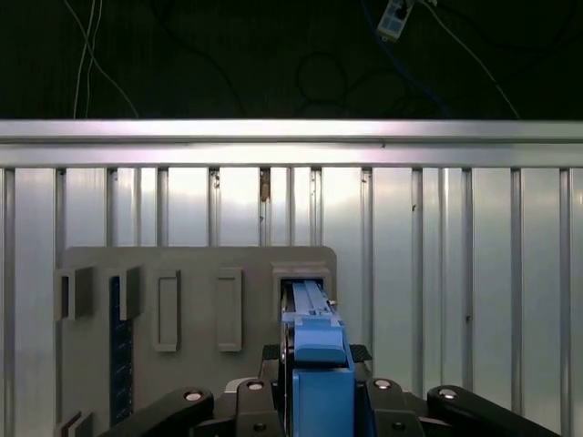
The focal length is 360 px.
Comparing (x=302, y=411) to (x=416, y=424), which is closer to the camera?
(x=416, y=424)

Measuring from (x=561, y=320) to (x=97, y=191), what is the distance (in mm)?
380

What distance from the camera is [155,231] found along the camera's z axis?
28.0cm

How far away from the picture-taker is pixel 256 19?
43.54 inches

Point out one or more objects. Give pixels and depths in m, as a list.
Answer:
- disk [314,355]: 0.124 m

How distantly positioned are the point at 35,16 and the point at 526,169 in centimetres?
141.0

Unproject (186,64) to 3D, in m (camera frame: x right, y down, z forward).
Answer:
(-0.318, -0.488, 1.108)

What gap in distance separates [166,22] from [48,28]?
366mm

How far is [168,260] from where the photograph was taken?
0.892ft

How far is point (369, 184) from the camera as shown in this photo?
0.288 m

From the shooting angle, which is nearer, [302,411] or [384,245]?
[302,411]

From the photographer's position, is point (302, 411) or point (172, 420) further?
point (302, 411)

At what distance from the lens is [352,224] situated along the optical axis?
0.284m

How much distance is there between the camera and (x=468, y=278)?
0.287 metres

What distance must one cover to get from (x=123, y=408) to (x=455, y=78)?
121.1 cm

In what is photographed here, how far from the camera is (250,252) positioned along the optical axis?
27.3cm

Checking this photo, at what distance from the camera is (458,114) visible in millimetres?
1111

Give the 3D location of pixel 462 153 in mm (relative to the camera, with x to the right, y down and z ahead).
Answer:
(137, -55, 284)
